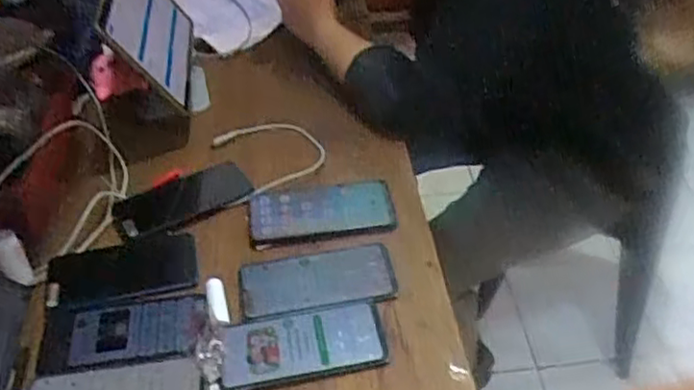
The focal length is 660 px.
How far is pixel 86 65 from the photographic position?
1.018 metres

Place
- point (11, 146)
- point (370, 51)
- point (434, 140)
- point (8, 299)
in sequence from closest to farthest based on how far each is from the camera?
point (8, 299), point (11, 146), point (370, 51), point (434, 140)

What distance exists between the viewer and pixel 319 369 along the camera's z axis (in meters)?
0.635

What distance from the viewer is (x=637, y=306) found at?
4.672 feet

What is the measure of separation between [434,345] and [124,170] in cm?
46.8

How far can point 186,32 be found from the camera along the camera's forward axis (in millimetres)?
963

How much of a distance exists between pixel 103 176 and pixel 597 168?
895 millimetres

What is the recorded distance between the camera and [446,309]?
2.295ft

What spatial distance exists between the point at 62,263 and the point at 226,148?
0.947ft

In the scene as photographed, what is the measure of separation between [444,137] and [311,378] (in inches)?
28.76

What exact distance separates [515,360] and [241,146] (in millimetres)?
842

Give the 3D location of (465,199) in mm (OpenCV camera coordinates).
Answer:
(201, 7, 1120)

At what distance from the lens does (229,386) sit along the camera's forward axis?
0.624 meters

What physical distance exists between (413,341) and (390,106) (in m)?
0.573

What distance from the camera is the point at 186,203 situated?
804 millimetres

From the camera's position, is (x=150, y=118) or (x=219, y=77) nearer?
(x=150, y=118)

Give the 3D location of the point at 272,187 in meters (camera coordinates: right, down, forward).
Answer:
(-0.094, -0.009, 0.830)

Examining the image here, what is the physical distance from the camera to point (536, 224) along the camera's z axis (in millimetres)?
1183

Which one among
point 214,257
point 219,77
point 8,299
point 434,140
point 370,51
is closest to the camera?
point 8,299

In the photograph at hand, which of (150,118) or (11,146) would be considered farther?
(150,118)

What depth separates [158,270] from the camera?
0.724 m

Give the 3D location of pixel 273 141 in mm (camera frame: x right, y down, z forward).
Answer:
(-101, -74, 910)

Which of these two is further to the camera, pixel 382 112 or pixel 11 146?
pixel 382 112
